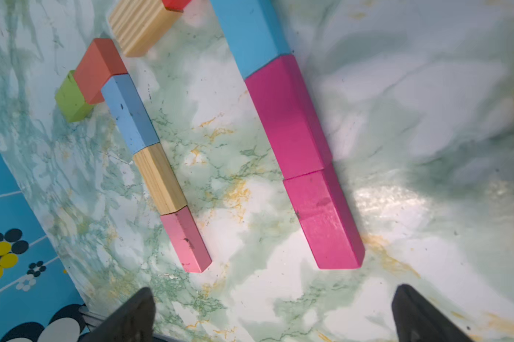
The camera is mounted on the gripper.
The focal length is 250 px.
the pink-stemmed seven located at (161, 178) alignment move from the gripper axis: 9.5 cm to the left; 2.2 cm down
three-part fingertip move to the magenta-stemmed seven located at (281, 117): 0.7 cm to the right; 4.7 cm up; 6.9 cm forward
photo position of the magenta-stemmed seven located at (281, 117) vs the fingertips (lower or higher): higher
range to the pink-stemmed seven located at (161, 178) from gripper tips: 15.9 cm
